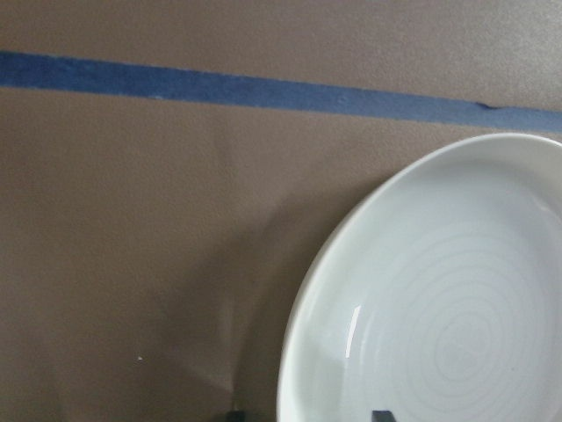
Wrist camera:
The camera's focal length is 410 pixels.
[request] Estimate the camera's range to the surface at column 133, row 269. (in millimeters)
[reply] 134 mm.
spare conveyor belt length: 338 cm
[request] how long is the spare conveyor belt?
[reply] The spare conveyor belt is 338 cm long.
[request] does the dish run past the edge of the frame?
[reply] Yes, it's cut off at the right and bottom edges.
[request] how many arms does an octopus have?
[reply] An octopus has eight arms.
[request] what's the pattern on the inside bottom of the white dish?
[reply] It has faint concentric rings.
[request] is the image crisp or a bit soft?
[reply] It's a bit soft and slightly blurry.
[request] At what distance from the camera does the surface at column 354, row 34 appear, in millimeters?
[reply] 151 mm.
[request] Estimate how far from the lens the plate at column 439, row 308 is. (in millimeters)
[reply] 169 mm.
